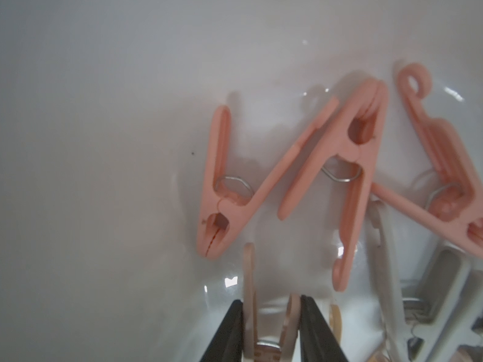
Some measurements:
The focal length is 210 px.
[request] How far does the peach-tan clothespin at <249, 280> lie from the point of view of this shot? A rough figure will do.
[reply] 9 cm
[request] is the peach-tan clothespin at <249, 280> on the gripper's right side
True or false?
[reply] False
